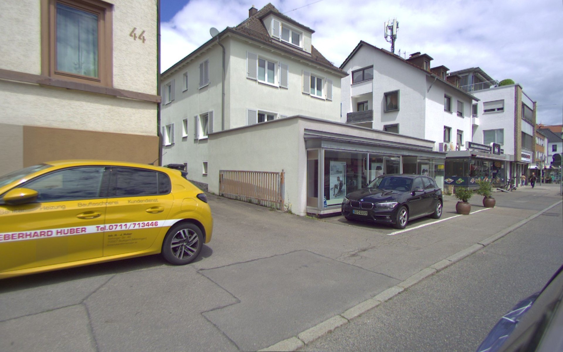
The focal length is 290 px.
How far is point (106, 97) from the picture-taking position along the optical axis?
571 cm

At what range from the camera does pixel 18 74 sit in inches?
187

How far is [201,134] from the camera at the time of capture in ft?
55.6

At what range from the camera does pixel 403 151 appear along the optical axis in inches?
487

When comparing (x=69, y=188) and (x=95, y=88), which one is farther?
(x=95, y=88)

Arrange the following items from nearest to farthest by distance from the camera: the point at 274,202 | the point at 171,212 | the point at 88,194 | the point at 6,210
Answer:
the point at 6,210 → the point at 88,194 → the point at 171,212 → the point at 274,202

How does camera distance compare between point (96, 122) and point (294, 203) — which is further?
point (294, 203)

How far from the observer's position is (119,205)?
3725 mm

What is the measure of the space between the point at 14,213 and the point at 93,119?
9.81 feet

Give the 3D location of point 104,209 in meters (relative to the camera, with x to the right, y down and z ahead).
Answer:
(-2.14, 0.44, 3.59)

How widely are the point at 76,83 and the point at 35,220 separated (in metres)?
3.18

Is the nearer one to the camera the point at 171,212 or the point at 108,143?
the point at 171,212

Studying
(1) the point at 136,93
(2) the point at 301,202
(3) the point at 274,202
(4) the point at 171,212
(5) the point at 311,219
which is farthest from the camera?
(3) the point at 274,202

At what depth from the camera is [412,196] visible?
324 inches

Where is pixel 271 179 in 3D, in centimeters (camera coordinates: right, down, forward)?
(-20, 23, 1027)

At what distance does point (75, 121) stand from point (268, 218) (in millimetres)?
5059

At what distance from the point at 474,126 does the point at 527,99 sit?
37.6ft

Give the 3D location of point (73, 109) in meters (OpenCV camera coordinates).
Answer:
(-3.76, -1.12, 5.35)

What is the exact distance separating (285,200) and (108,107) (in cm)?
572

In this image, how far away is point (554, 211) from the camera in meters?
12.0

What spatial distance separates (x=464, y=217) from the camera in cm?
966

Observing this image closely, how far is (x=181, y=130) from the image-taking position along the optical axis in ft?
61.3

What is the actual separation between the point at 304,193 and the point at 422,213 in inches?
143
